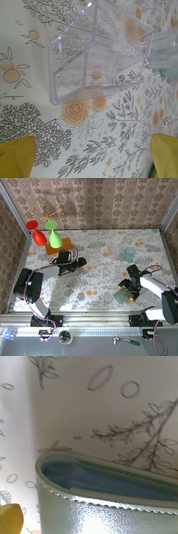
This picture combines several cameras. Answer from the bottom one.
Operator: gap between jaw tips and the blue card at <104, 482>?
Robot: Roughly 2.1cm.
